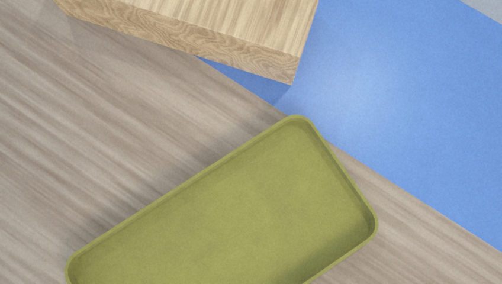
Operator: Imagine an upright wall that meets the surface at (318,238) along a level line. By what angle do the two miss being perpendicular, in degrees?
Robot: 0
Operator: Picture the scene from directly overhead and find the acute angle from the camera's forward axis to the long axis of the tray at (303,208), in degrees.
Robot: 57
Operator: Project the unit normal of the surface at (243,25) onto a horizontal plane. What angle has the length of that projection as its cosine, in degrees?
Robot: 90
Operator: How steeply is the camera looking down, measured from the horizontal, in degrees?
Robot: 79
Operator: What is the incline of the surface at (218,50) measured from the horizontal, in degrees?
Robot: 90
